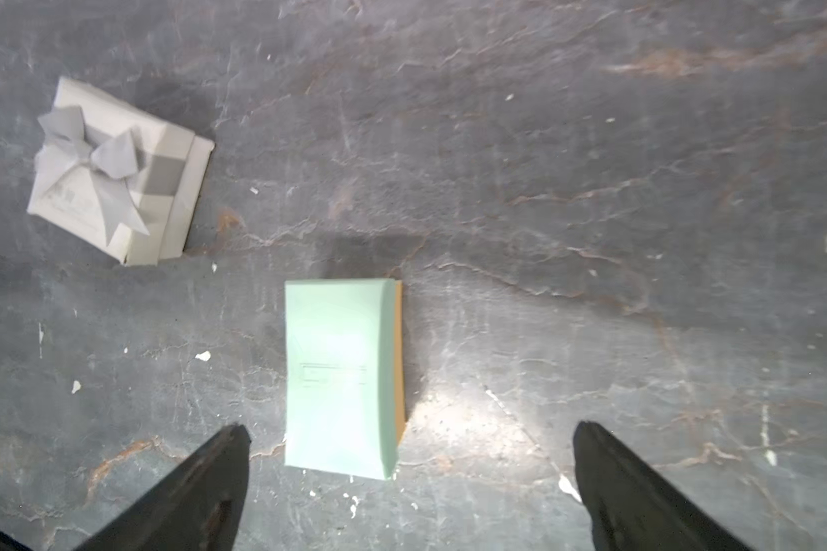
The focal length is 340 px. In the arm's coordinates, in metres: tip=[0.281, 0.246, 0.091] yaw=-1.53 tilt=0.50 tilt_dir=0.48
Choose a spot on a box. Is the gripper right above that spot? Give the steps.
Box: at (341, 376)
Going straight down, the gripper lands at: (452, 350)
Error right in the image ≈ -0.045 m
Error up in the image ≈ -0.003 m
Image right, in the arm's axes = (cos(yaw), sin(yaw)) = (cos(-1.53), sin(-1.53)) = (0.041, -0.999)
Image up, in the arm's axes = (-sin(yaw), cos(yaw)) = (0.999, 0.041)
Move = error right × image right + error up × image up = -0.045 × (0.041, -0.999) + (-0.003) × (0.999, 0.041) = (-0.005, 0.045) m
Goal = tip + move = (0.281, 0.246) + (-0.005, 0.045) = (0.276, 0.291) m
Distance to move = √((-0.005)² + 0.045²) = 0.045 m
Lined up (within 0.02 m)? 0.045 ≥ 0.02, so no
